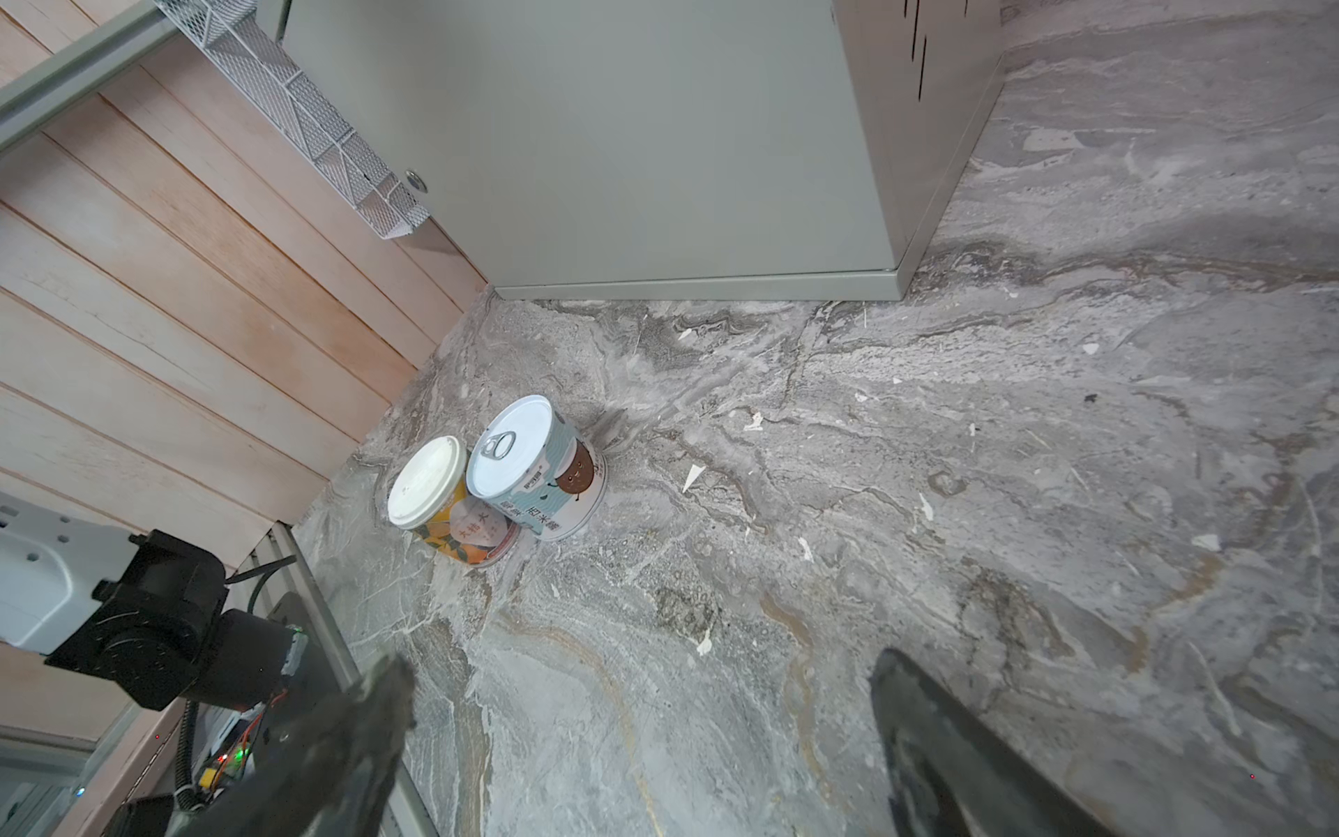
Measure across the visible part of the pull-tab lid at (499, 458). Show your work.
Real span ≈ 7.4 cm
Endpoints: (473, 493), (546, 399)
Span in the image = √((546 − 473)² + (493 − 399)²) = 119 px
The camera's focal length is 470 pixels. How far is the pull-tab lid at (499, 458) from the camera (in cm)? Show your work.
Distance = focal length × real span ÷ span in the image = 470 × 7.4 ÷ 119 = 29.2 cm
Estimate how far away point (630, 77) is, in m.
0.265
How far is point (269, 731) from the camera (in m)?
0.361
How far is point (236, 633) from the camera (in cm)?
35.8
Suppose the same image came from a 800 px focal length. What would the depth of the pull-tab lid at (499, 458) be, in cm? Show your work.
Distance = focal length × real span ÷ span in the image = 800 × 7.4 ÷ 119 = 49.7 cm
